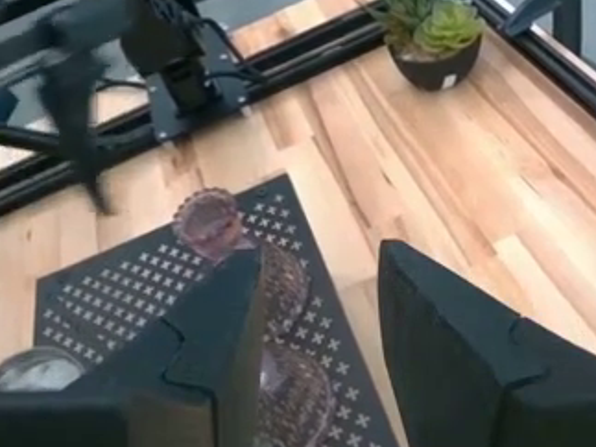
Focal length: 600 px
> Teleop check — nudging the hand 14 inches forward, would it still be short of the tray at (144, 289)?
No
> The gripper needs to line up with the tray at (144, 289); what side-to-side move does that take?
10.1 centimeters left
